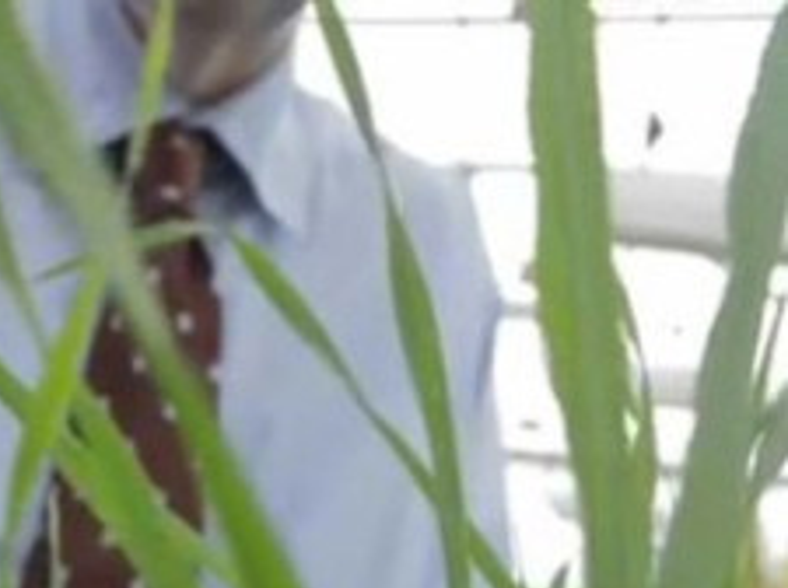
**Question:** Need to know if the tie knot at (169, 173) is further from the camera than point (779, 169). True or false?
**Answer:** True

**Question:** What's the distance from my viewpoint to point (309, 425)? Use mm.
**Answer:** Around 1953 millimeters

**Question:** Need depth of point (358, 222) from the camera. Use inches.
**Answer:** Around 80.4 inches

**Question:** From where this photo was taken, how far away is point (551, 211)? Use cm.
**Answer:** Around 80.7 centimeters

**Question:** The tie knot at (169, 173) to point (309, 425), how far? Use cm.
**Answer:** Around 13.5 centimeters

